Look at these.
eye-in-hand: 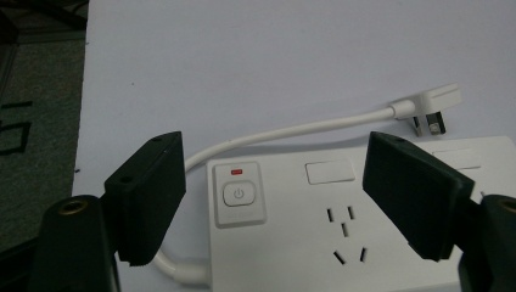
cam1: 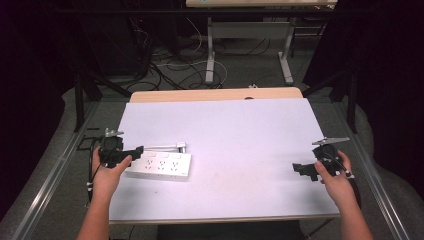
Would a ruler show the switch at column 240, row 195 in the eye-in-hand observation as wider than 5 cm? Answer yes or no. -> no
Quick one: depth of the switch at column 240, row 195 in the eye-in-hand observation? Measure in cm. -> Depth: 15.5 cm.
